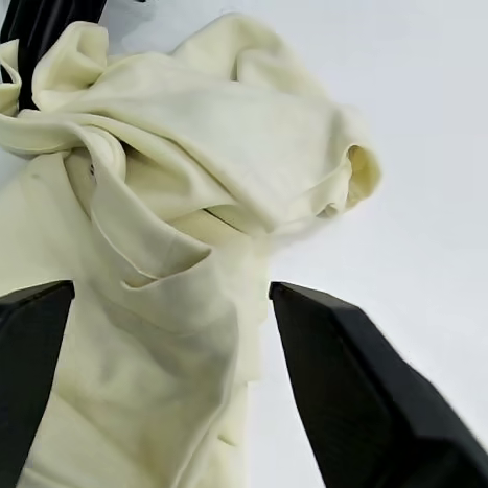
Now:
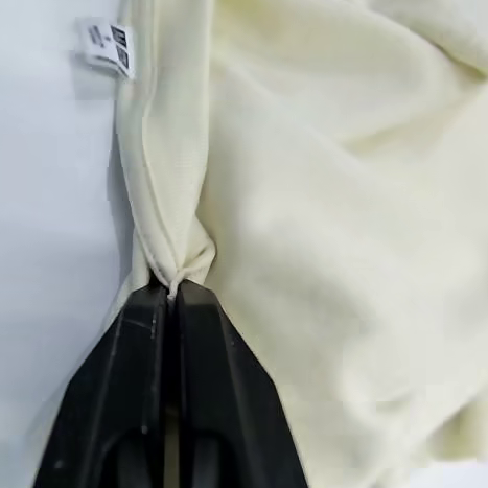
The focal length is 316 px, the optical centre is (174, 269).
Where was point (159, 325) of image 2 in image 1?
on the gripper
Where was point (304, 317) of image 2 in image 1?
out of view
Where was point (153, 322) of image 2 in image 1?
on the gripper
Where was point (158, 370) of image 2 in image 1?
on the gripper
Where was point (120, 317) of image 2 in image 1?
on the gripper
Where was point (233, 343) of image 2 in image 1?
on the gripper
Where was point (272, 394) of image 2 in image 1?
on the gripper
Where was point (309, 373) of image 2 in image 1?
out of view
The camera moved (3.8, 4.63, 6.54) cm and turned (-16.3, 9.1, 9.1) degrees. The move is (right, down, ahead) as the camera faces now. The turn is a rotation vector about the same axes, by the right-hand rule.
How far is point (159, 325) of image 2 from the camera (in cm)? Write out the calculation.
Match in image 1: it moves with the camera, so can't triangulate
Depth by eye ≈ 7.1 cm
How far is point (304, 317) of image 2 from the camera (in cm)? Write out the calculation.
Match in image 1: out of view, so can't triangulate
Depth by eye ≈ 9.3 cm
